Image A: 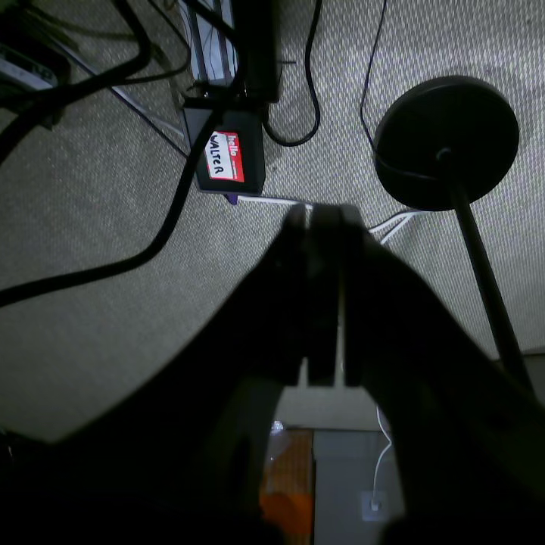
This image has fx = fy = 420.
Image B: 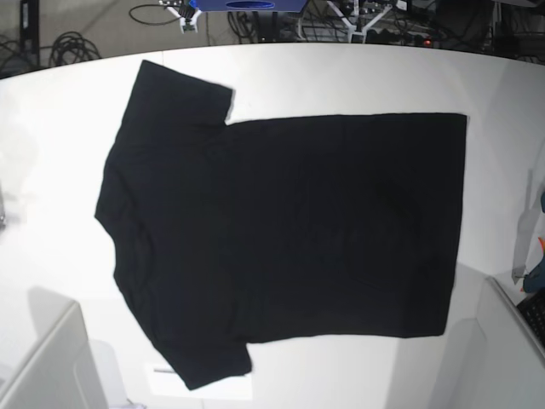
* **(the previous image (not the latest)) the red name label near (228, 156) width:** 52 millimetres.
